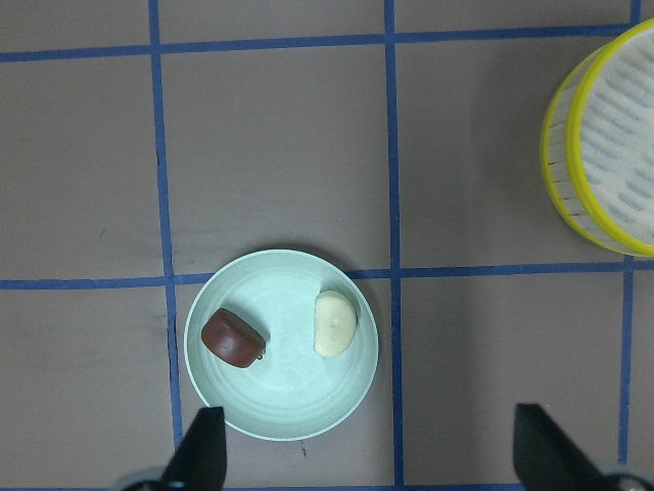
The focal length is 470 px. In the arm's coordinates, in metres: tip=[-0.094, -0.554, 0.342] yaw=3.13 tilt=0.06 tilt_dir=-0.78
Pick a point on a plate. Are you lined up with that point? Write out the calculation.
Plate: pixel (286, 404)
Where the gripper would land: (354, 278)
Offset right in the picture ≈ -0.075 m
Offset up in the picture ≈ -0.136 m
Picture right, in the arm's axes = (cos(yaw), sin(yaw)) = (cos(3.13), sin(3.13)) = (-1.000, 0.012)
Picture up, in the arm's axes = (-sin(yaw), cos(yaw)) = (-0.012, -1.000)
Move = offset right × picture right + offset up × picture up = -0.075 × (-1.000, 0.012) + (-0.136) × (-0.012, -1.000) = (0.077, 0.135) m
Goal = tip + move = (-0.094, -0.554) + (0.077, 0.135) = (-0.017, -0.419) m
Distance to move = √(0.077² + 0.135²) = 0.155 m
Lined up (within 0.02 m)? 0.155 ≥ 0.02, so no
